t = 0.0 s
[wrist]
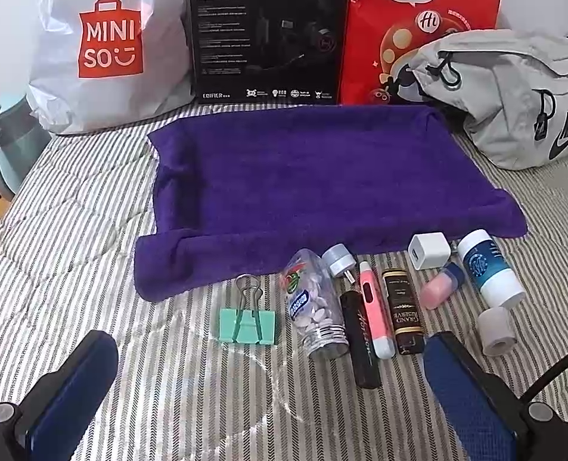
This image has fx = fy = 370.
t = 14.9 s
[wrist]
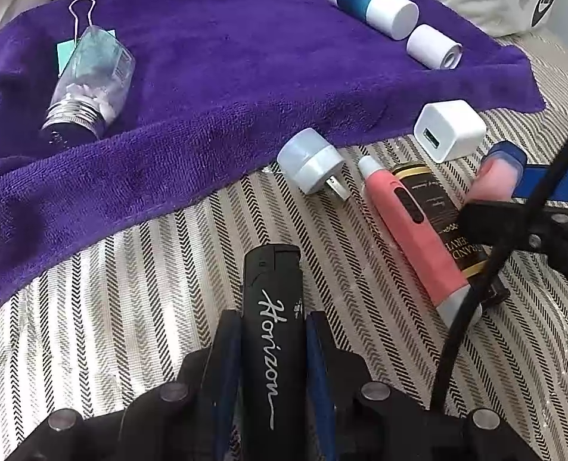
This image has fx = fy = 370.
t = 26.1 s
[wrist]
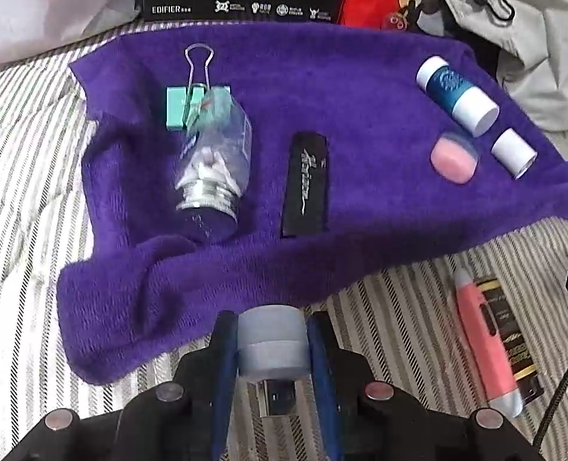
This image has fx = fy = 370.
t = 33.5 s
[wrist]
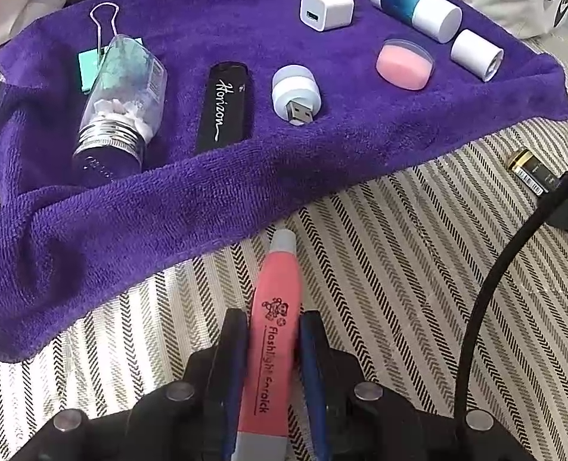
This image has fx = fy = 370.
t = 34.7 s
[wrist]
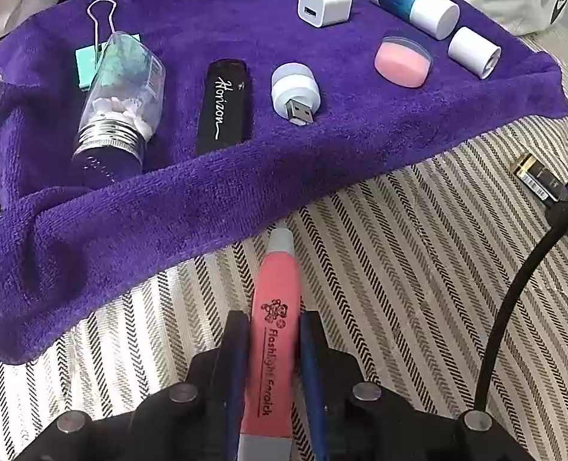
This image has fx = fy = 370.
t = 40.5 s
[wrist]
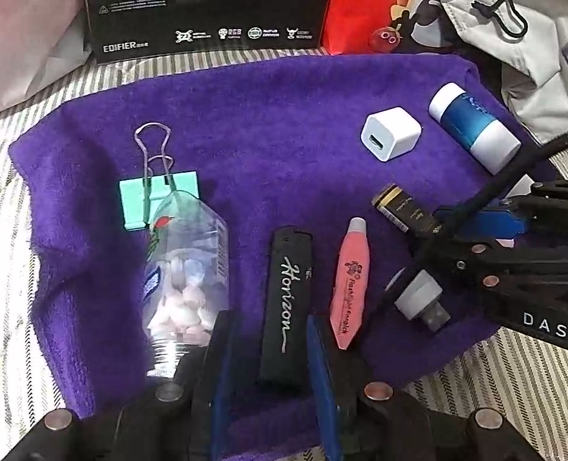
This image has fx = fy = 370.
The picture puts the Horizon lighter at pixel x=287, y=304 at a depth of 6 inches.
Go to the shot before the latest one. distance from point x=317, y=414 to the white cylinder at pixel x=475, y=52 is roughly 10 inches
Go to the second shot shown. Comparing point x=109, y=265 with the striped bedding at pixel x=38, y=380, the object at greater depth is point x=109, y=265.
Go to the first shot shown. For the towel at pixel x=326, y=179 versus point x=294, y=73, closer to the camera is the towel at pixel x=326, y=179.
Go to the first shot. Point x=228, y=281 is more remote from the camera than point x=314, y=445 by 4 inches.
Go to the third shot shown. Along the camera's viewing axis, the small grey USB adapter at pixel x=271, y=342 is 4 inches out.
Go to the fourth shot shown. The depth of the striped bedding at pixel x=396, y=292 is 5 inches.
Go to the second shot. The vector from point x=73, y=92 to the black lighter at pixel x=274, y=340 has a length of 6 inches.
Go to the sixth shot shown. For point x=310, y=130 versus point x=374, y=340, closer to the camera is point x=374, y=340.
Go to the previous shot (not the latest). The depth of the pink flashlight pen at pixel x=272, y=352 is 4 inches.
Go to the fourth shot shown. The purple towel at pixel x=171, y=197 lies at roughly 5 inches from the camera.
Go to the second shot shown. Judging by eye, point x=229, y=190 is 6 inches from the camera.
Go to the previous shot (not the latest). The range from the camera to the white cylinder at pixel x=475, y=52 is 8 inches.
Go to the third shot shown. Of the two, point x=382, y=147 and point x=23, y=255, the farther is point x=382, y=147.
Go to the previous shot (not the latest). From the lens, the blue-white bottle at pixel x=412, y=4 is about 9 inches away.
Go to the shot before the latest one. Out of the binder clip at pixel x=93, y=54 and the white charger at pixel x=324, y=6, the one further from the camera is the white charger.
